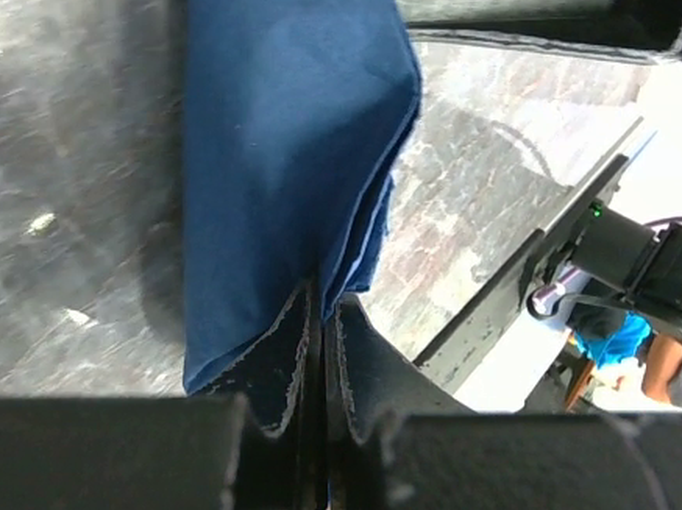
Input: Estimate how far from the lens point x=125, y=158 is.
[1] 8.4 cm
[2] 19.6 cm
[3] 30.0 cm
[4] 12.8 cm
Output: 4
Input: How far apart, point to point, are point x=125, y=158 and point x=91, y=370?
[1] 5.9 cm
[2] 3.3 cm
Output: 1
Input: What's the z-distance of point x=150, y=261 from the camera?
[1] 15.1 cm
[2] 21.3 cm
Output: 1
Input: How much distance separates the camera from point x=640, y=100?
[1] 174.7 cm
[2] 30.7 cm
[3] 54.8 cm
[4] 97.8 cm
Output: 3
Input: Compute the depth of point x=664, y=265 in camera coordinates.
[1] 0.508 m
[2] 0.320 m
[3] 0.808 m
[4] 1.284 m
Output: 1
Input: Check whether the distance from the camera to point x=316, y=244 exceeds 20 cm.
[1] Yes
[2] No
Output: 2
